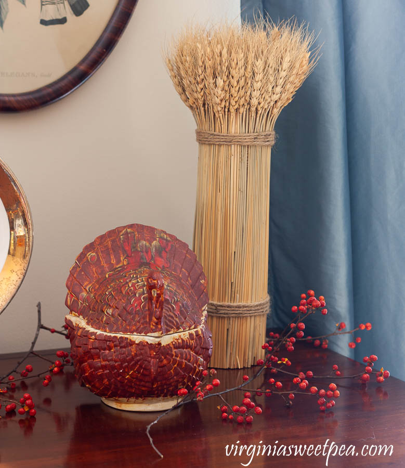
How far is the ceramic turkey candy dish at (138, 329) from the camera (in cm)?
138.2
